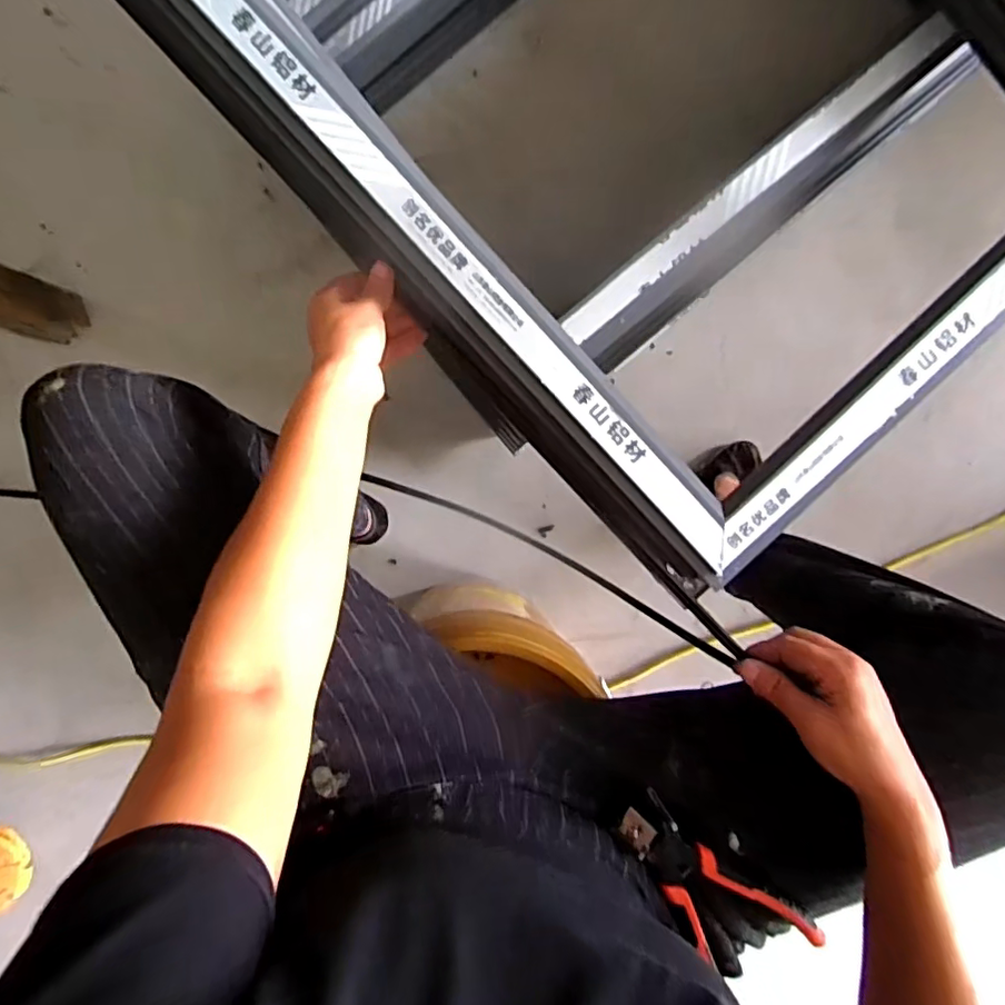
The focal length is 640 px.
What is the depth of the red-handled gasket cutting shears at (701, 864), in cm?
46.4
